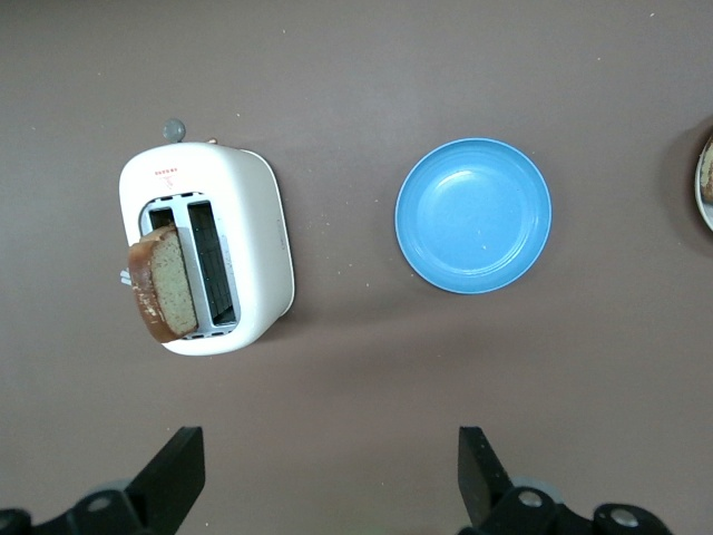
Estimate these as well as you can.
How much distance separates the camera from the toaster? Answer in inches.
=> 17 inches
From where this photo was taken, how far away is the blue plate? Answer in inches.
=> 22 inches
20 inches wide hole, the blue plate pass or not
Reply YES or NO.
=> YES
What's the spatial distance between the toaster located at (x=214, y=190) and the blue plate located at (x=474, y=206)? Answer in inches.
=> 13 inches
